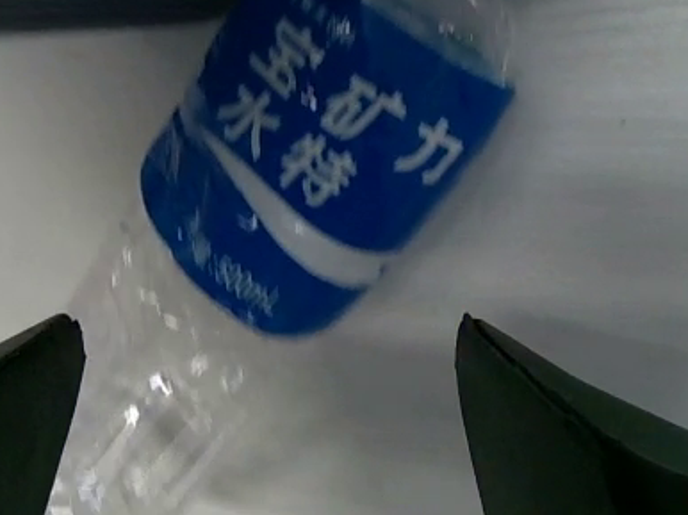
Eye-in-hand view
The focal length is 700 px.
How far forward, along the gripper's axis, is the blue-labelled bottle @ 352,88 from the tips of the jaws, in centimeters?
approximately 2.2 centimeters

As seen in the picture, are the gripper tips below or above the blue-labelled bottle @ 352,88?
below

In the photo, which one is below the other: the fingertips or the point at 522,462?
the point at 522,462

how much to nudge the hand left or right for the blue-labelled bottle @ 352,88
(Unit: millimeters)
16 millimeters right

